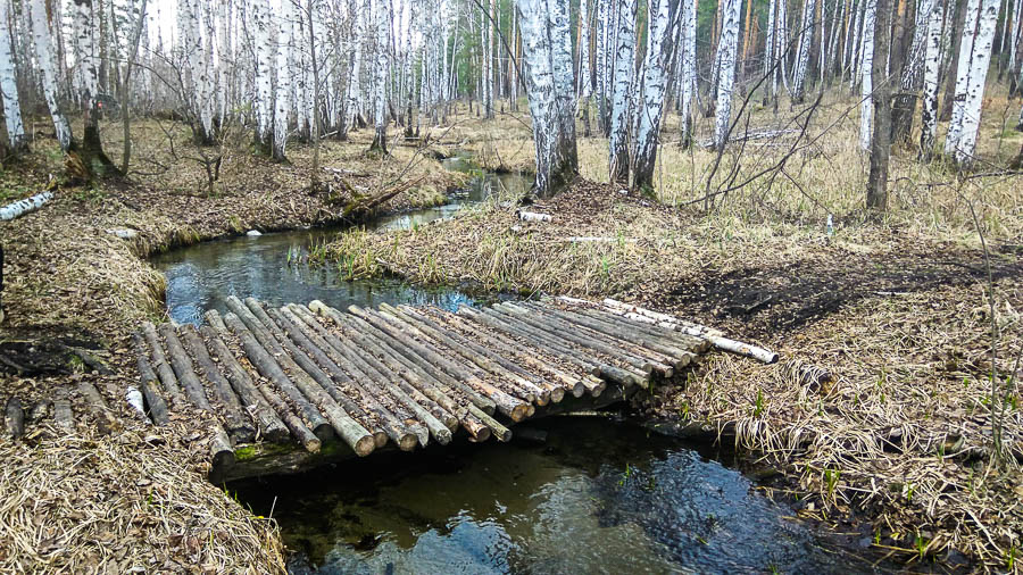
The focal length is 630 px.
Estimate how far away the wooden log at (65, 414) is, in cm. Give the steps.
Opposite edges: (58, 388), (68, 433)
Real size ≈ 29.1 cm
Apparent size = √((68 − 58)² + (433 − 388)²) = 46 px
Depth = focal length × real size ÷ apparent size = 630 × 29.1 ÷ 46 = 398.5 cm
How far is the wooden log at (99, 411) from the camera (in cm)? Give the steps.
Opposite edges: (85, 381), (112, 434)
Real size ≈ 38.4 cm
Apparent size = √((112 − 85)² + (434 − 381)²) = 59 px
Depth = focal length × real size ÷ apparent size = 630 × 38.4 ÷ 59 = 410.0 cm
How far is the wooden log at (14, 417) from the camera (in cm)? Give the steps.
Opposite edges: (14, 397), (14, 438)
Real size ≈ 24.9 cm
Apparent size = 438 − 397 = 41 px
Depth = focal length × real size ÷ apparent size = 630 × 24.9 ÷ 41 = 382.6 cm
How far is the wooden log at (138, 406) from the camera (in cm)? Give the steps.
Opposite edges: (125, 392), (150, 420)
Real size ≈ 25.7 cm
Apparent size = √((150 − 125)² + (420 − 392)²) = 38 px
Depth = focal length × real size ÷ apparent size = 630 × 25.7 ÷ 38 = 426.1 cm
